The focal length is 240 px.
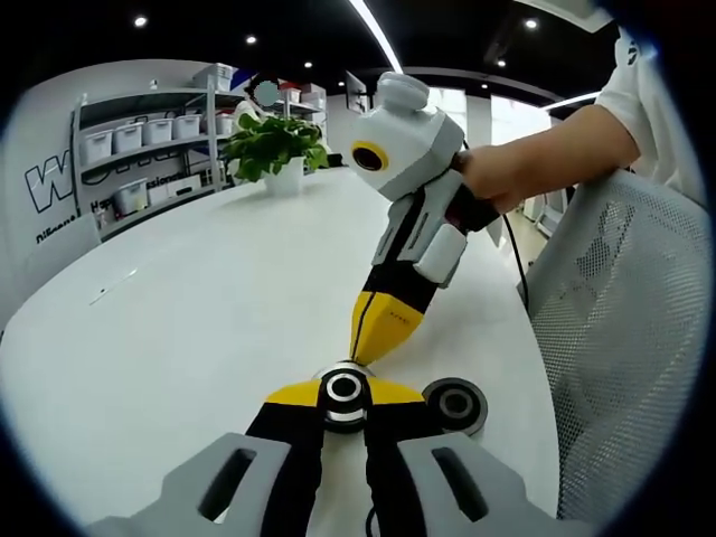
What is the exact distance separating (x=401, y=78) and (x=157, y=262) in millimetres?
456

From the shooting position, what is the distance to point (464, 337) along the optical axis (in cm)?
17.7

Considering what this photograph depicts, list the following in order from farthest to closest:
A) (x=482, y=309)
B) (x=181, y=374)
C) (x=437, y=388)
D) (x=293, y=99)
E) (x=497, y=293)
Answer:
(x=293, y=99) → (x=497, y=293) → (x=482, y=309) → (x=181, y=374) → (x=437, y=388)

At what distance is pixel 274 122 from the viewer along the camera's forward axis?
0.631 m

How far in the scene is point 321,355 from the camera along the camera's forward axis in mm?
168

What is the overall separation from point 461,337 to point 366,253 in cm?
17.9

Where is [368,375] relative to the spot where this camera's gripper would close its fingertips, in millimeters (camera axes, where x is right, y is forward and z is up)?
(6, 17, -3)

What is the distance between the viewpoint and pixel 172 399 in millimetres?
117

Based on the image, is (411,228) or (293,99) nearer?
(411,228)

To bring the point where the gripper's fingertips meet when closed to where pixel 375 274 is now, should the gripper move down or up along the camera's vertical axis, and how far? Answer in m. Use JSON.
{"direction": "up", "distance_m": 0.057}

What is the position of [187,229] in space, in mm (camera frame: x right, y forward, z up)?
(-419, 487, 109)

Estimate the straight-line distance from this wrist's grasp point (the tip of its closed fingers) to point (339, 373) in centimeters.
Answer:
2.0

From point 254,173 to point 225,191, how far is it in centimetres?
48.0

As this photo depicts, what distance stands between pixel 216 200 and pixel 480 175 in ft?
3.176

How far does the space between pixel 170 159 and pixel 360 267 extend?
2873 millimetres

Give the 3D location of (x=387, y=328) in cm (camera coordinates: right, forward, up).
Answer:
(2.1, 14.0, -3.4)

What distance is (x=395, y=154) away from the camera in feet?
0.454

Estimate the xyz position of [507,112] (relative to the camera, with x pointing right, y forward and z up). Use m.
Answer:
(3.660, 3.745, 3.807)

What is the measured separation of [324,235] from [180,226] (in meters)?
0.461

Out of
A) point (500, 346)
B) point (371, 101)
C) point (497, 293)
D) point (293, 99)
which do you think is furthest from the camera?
point (293, 99)

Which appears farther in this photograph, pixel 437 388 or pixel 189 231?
pixel 189 231

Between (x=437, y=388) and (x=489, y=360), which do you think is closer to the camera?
(x=437, y=388)

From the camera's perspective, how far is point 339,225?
0.429 m

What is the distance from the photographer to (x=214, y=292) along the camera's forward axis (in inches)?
9.50

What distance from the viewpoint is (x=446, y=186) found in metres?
0.141

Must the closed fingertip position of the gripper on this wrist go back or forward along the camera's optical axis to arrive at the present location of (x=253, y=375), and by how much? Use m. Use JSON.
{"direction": "forward", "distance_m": 0.033}

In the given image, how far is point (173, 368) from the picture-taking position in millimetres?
142
